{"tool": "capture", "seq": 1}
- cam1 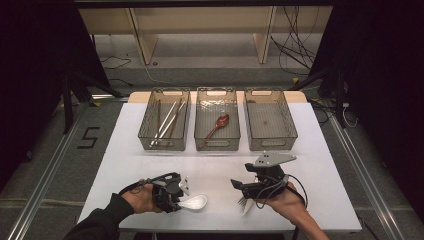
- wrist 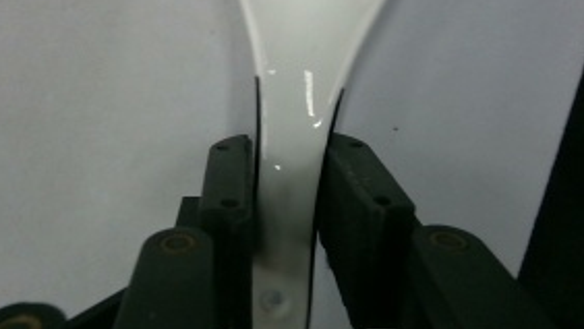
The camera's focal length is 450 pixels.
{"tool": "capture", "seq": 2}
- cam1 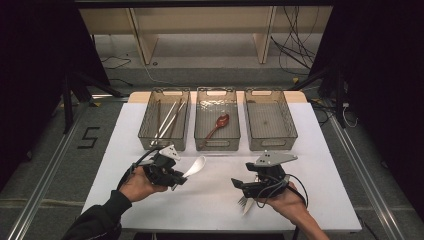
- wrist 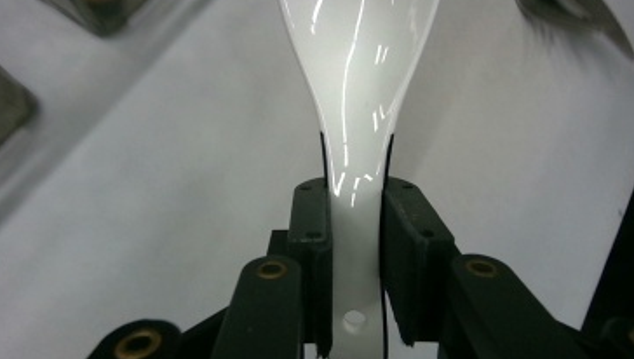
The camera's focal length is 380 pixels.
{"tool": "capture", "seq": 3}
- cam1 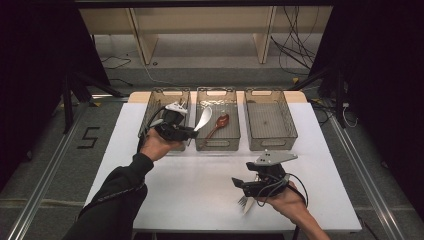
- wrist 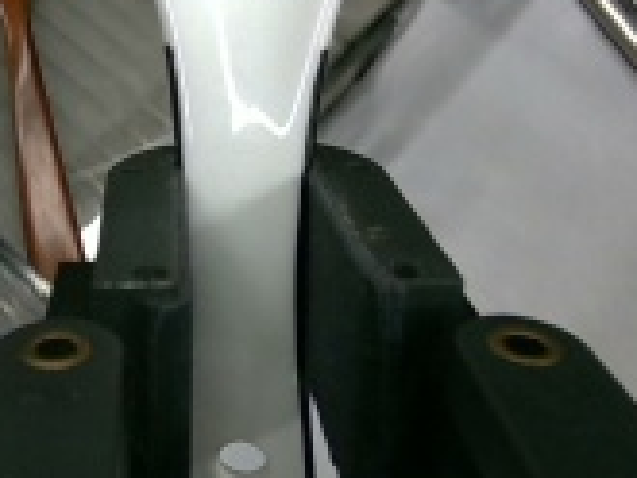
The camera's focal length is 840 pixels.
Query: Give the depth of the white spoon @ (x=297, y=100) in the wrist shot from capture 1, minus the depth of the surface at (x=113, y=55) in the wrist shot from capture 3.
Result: -6.6 inches
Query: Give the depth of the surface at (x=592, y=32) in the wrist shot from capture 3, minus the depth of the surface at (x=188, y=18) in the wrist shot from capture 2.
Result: 5.0 inches
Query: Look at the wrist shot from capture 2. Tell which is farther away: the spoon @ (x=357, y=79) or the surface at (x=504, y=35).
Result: the surface at (x=504, y=35)
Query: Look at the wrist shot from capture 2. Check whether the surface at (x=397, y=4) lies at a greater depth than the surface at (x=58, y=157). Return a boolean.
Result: false
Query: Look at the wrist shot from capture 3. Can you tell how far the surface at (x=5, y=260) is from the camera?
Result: approximately 5.9 inches
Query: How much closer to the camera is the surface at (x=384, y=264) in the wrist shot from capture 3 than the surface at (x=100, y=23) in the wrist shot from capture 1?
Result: 0.8 inches
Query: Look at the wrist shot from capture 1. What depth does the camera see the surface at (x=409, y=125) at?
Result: approximately 4.4 inches
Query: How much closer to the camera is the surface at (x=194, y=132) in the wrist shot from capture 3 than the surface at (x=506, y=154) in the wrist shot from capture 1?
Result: 1.1 inches
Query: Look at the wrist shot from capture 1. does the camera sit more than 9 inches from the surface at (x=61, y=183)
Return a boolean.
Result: false
